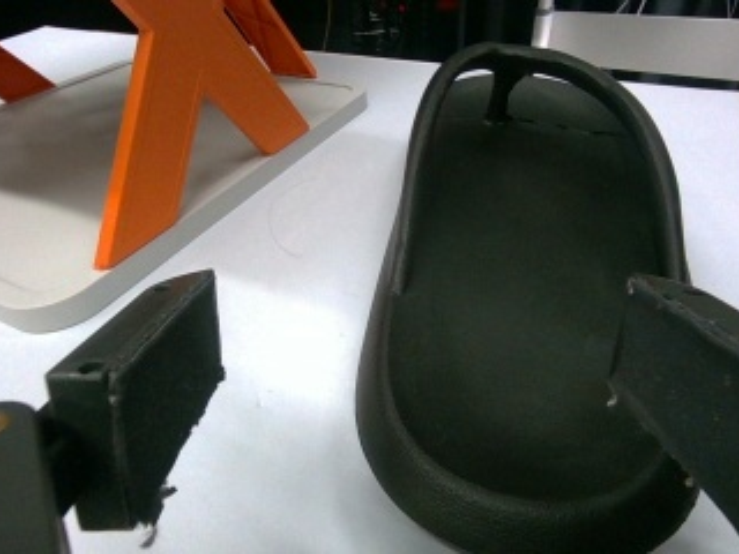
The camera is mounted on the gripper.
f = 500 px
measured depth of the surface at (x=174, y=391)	7.6 centimetres
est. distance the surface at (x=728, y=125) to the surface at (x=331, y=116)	24.0 centimetres
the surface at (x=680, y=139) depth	28.9 centimetres
